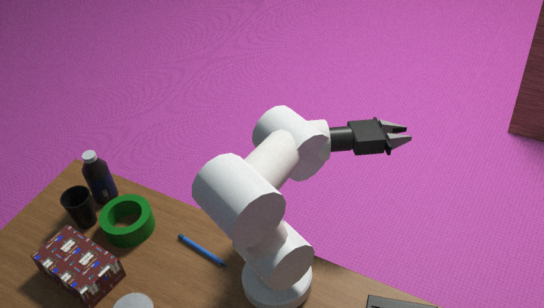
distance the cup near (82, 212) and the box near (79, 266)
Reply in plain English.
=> Looks like 0.14 m.
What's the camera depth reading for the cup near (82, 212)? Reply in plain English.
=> About 1.27 m from the camera.
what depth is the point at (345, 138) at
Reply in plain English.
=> Close to 1.15 m.
